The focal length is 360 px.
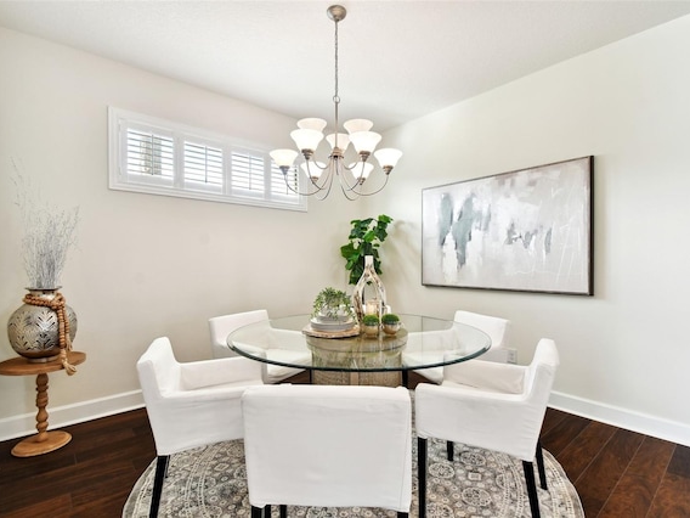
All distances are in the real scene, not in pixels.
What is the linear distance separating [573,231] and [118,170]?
3660 mm

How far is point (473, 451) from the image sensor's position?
2.24m

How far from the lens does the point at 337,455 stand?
49.8 inches

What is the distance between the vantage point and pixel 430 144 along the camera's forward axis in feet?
12.9

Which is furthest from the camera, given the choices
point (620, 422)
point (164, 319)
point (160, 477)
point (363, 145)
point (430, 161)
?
point (430, 161)

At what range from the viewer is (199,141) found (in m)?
3.35

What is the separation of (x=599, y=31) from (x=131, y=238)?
3851mm

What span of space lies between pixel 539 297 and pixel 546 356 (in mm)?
1648

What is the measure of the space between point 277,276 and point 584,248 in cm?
282

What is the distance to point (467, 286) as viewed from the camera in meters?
3.57

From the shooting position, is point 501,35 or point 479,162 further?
point 479,162

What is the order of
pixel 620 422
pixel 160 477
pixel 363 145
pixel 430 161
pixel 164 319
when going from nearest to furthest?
pixel 160 477, pixel 363 145, pixel 620 422, pixel 164 319, pixel 430 161

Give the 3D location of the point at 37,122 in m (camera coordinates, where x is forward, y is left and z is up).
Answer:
(2.59, 2.21, 0.98)

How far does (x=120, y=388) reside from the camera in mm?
2928

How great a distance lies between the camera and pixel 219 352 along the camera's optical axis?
265 cm

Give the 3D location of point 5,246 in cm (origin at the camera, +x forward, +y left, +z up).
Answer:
(247, 232, 9)

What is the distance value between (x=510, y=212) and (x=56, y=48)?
383 centimetres

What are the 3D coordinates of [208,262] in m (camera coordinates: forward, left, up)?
(3.39, 1.28, -0.03)

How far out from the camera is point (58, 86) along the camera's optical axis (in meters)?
2.68

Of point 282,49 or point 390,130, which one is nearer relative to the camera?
point 282,49

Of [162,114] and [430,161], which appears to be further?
[430,161]

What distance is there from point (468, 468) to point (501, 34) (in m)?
2.86

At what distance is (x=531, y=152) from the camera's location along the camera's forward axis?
314 cm
